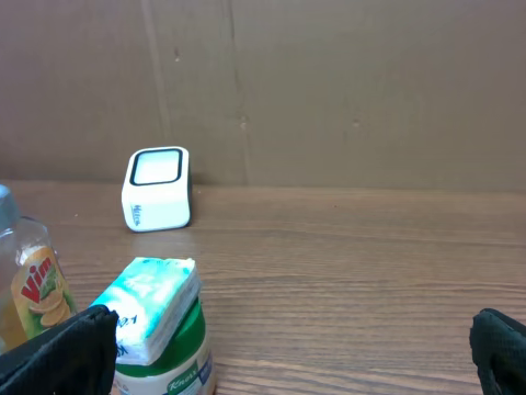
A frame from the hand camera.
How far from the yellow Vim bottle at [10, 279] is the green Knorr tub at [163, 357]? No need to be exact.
13 centimetres

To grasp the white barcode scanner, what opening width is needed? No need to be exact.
Around 9 centimetres, I'd say.

